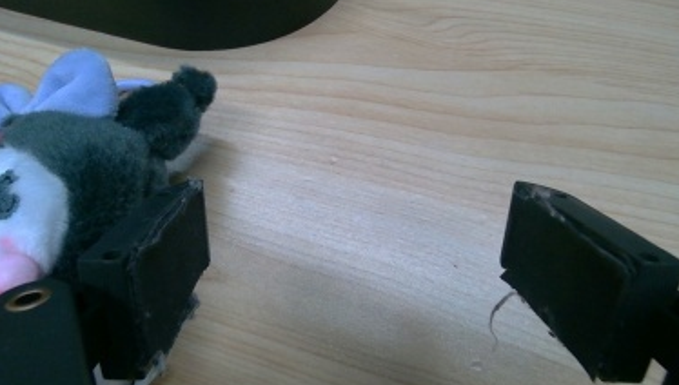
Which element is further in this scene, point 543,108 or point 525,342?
point 543,108

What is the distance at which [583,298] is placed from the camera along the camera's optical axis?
7.4cm

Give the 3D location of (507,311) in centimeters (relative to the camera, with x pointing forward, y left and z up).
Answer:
(13.1, -5.5, -3.9)

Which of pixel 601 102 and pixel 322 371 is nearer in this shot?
pixel 322 371

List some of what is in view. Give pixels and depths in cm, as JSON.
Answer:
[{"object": "plush", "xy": [37, 189], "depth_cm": 8.9}]

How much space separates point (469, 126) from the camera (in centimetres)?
16.9

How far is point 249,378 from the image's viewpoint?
11.6 centimetres

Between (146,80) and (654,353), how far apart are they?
0.611 feet

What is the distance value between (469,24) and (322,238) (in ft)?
0.458

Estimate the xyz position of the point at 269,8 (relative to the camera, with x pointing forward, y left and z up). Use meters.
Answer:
(0.174, 0.031, 0.082)

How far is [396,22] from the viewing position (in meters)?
0.200

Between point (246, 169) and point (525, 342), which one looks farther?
point (246, 169)

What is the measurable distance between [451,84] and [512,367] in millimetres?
118

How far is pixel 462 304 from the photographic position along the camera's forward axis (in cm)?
13.1

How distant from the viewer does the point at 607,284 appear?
0.069 metres

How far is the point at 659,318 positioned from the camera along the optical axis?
6.7 centimetres

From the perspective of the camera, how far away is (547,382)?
0.397 feet

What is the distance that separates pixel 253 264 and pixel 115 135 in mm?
59
